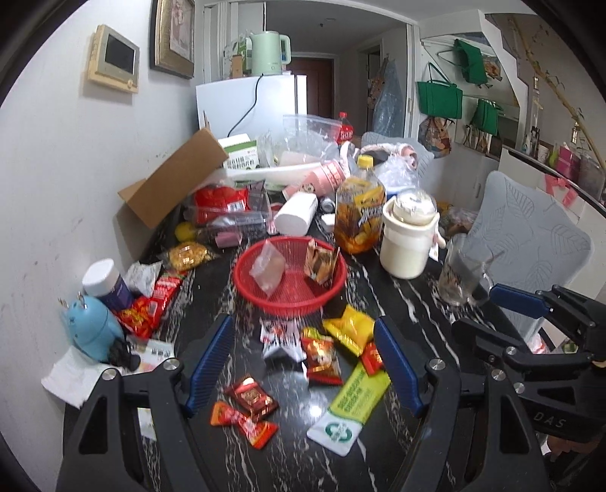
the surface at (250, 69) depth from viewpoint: 86cm.
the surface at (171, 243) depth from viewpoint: 54cm.
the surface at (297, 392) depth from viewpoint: 26cm.
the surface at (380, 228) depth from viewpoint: 48cm.
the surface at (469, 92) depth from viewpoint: 141cm.
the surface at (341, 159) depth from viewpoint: 71cm.
